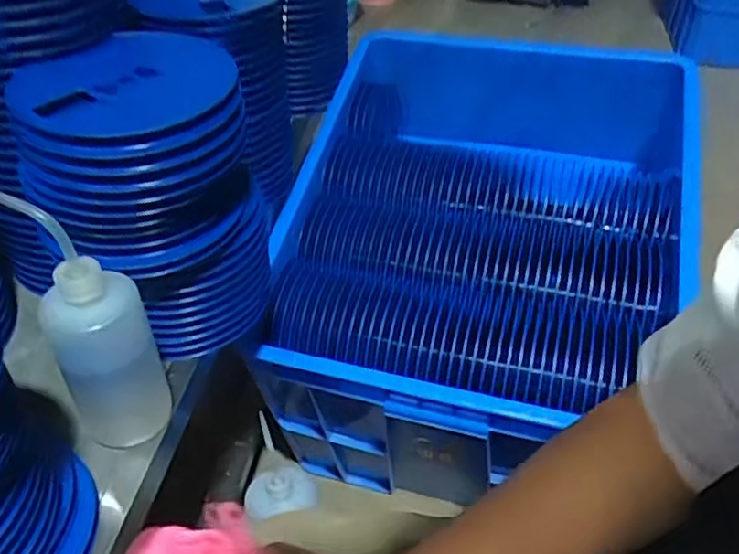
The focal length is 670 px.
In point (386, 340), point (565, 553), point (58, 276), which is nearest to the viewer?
point (565, 553)

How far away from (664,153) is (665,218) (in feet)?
0.740

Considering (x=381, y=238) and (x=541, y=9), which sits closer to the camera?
(x=381, y=238)

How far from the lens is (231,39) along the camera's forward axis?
691mm

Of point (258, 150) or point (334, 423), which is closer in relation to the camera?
point (258, 150)

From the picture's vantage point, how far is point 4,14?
0.533 meters

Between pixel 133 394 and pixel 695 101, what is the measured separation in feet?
2.480

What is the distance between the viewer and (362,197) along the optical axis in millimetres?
862

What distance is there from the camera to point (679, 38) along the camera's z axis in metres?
1.710

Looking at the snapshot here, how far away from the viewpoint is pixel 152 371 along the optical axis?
1.730 feet

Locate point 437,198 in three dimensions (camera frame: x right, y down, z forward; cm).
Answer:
(8.5, -9.8, 84.5)

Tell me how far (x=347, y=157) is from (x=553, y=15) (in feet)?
4.341

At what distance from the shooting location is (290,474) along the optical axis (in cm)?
79.5

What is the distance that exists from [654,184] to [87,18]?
667 millimetres

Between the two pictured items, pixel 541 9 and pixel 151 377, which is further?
pixel 541 9

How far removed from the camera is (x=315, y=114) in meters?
0.959

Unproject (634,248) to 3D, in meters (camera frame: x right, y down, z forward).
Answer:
(0.315, -0.034, 0.807)

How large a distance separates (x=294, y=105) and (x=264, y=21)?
0.831 feet

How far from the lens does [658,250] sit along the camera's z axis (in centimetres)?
80.2

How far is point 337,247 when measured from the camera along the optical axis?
33.46 inches

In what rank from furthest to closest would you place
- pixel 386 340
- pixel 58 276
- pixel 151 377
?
pixel 386 340, pixel 151 377, pixel 58 276

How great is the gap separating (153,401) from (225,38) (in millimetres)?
374

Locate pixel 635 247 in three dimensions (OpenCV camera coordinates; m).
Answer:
(0.316, -0.035, 0.807)
